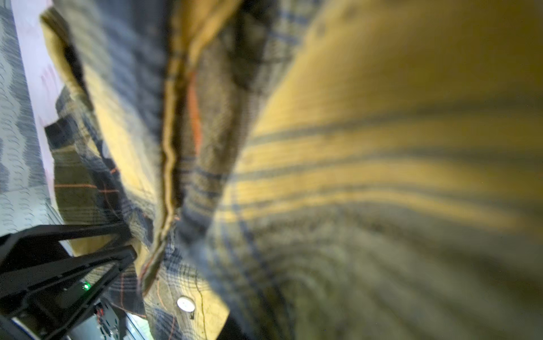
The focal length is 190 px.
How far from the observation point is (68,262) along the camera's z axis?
0.537 ft

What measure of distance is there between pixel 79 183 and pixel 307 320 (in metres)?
0.271

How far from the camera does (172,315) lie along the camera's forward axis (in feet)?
0.580

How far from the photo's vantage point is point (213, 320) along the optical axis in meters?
0.156

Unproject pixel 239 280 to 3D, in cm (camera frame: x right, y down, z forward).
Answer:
(-1.2, 4.3, 7.7)

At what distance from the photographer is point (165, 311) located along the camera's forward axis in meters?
0.180

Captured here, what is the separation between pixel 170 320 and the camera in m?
0.179

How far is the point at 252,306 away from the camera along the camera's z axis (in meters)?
0.072

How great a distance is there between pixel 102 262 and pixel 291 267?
8.04 inches

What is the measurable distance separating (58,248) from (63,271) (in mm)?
34

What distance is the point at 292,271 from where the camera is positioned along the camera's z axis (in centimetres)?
7.6

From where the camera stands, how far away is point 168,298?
0.569 feet

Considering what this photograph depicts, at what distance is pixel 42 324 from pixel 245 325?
0.195 m

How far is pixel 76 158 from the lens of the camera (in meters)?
0.207

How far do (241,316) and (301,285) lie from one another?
0.025m

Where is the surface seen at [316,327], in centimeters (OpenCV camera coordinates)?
(1.6, 4.9, 6.3)

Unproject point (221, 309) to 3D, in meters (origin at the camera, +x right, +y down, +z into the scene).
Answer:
(-0.038, 0.107, 0.154)
